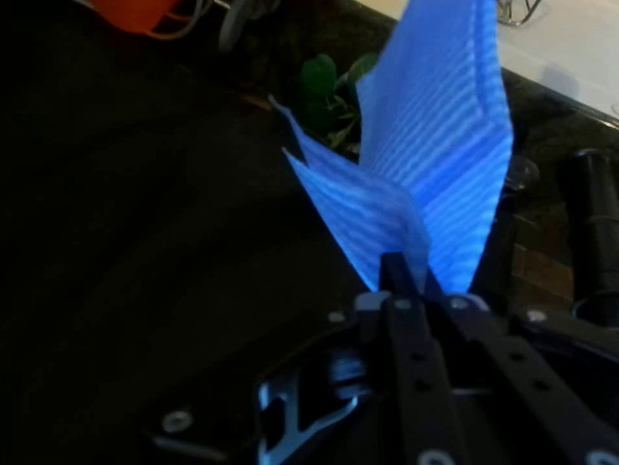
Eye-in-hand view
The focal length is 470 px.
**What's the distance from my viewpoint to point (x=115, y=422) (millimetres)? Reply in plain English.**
Point (x=115, y=422) appears at a camera distance of 286 mm.

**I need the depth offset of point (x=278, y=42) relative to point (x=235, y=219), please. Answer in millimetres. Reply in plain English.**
Seen from the camera, point (x=278, y=42) lies further off than point (x=235, y=219) by about 136 mm.

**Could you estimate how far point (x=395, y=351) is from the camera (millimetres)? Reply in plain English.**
Looking through the camera, point (x=395, y=351) is about 98 mm away.

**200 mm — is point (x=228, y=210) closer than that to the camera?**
no

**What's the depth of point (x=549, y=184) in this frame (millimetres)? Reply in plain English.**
From the viewpoint of this photo, point (x=549, y=184) is 516 mm away.

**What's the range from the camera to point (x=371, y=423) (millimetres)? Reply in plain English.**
The distance between the lens and point (x=371, y=423) is 86 mm.

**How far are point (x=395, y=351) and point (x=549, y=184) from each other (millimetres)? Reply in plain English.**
The actual distance between point (x=395, y=351) and point (x=549, y=184) is close to 491 mm.

